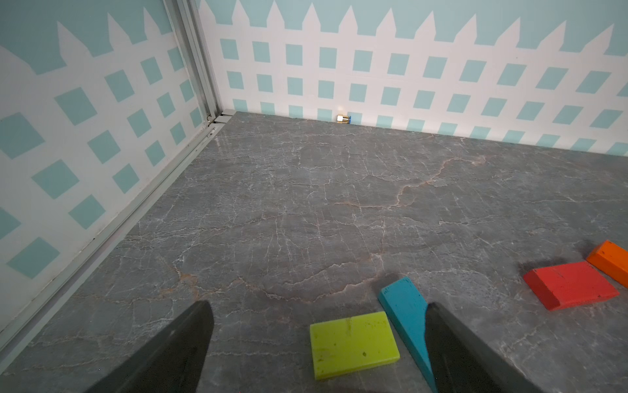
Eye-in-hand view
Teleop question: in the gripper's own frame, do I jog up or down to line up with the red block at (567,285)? For pointing at the red block at (567,285), the required vertical shift in the end effector's frame is down.
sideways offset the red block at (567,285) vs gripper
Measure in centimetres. With respect to the gripper tips, the lateral displacement of the red block at (567,285) is 22.1 centimetres right.
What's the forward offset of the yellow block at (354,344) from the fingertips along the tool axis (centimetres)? Looking down the gripper's axis, the fingertips are behind the yellow block at (354,344) by 3.0 centimetres.
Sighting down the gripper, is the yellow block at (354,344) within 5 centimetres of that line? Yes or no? no
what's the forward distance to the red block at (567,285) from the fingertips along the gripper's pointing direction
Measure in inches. The forward offset of the red block at (567,285) from the gripper's fingertips along the gripper's pointing direction is 2.9 inches.
